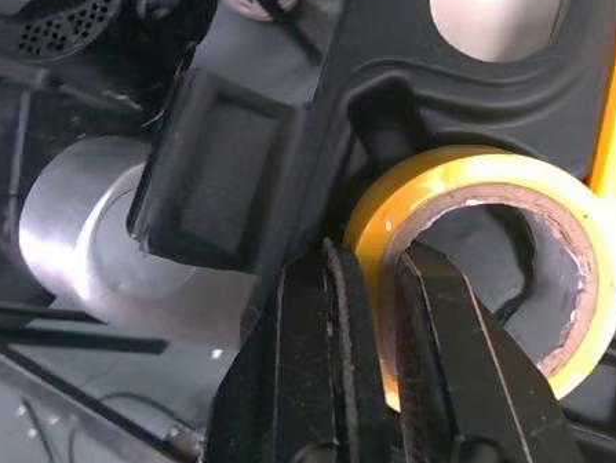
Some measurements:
**Is pixel (339, 217) less than 8 cm out from the lens? (Y/N)**
N

**Depth of pixel (498, 336) from the viewer, in cm? A rough figure will do.**
7 cm

**What's the 3D distance pixel (498, 336) to pixel (538, 352), in cm? A rough figure will do.**
3 cm

**distance camera pixel (467, 353)
(Unit: cm) A rough figure will do.**
7 cm

**Pixel (538, 352): more than 5.2 cm from the lens or not? (Y/N)**
Y

**Has pixel (93, 135) got more than 50 cm of space between it and the camera? (Y/N)**
N

**If you measured straight from pixel (401, 306) to pixel (339, 217) with a ruler, what would you get, in cm? A rough figure will do.**
3 cm

